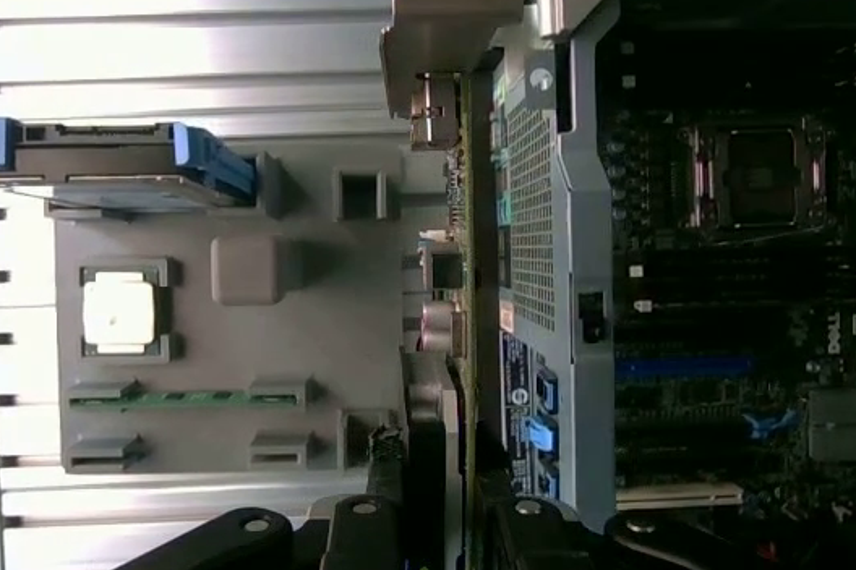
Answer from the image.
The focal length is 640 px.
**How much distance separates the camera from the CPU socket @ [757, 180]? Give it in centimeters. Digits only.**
39.6

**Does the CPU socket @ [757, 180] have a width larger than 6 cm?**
yes

